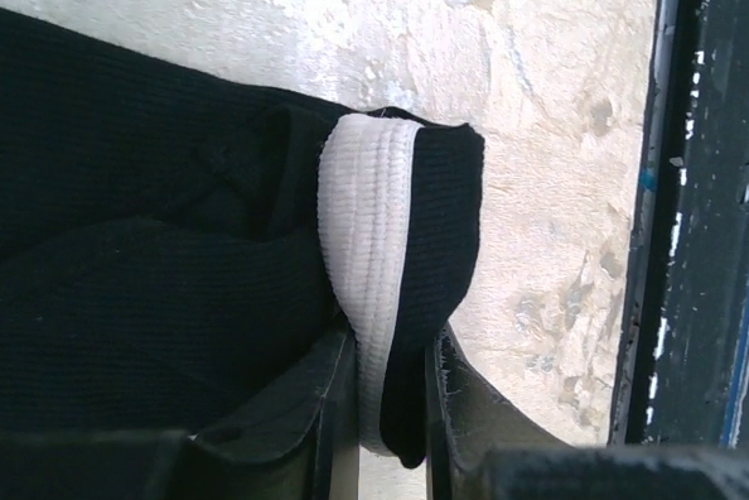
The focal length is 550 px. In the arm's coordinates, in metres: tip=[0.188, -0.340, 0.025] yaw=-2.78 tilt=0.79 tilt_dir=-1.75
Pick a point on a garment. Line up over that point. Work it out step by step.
Garment: at (111, 183)
Spot straight below the gripper: (369, 305)
Gap right in the picture ~ -0.065 m
Gap up in the picture ~ 0.041 m
Picture right, in the arm's axes = (cos(yaw), sin(yaw)) = (cos(-2.78), sin(-2.78)) = (-0.935, -0.354)
Picture up, in the arm's axes = (-sin(yaw), cos(yaw)) = (0.354, -0.935)
Move = gap right * picture right + gap up * picture up = -0.065 * (-0.935, -0.354) + 0.041 * (0.354, -0.935) = (0.075, -0.015) m
Goal = tip + move = (0.188, -0.340) + (0.075, -0.015) = (0.263, -0.355) m
Distance to move = sqrt(0.075**2 + (-0.015)**2) = 0.076 m
Lined up before moving (within 0.02 m)? 0.076 >= 0.02, so no
